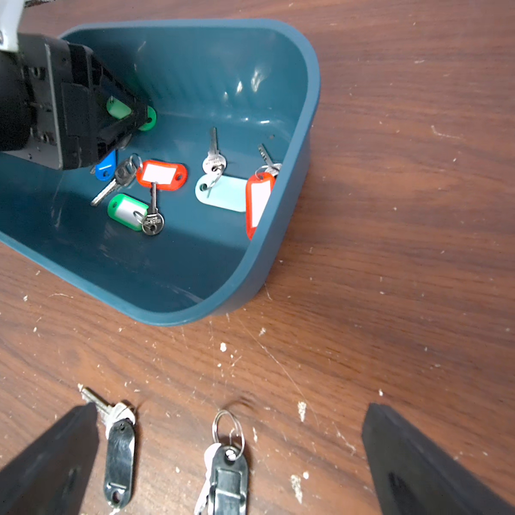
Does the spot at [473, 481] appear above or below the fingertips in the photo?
below
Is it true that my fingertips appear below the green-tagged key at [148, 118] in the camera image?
yes
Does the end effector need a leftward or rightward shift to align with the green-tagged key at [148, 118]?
left
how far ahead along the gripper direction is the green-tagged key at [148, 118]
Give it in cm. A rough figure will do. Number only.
23
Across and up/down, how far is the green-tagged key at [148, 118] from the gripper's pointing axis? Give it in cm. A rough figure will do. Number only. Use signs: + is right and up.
-7, 8
